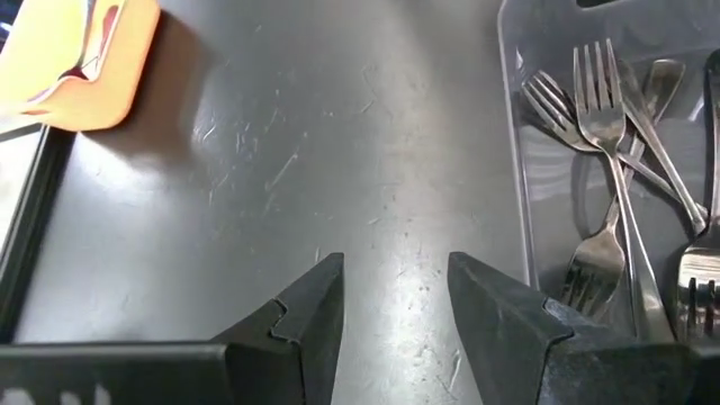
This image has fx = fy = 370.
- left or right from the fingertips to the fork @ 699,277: right
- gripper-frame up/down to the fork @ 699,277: down: 37 millimeters
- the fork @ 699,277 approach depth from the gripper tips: 57 millimeters
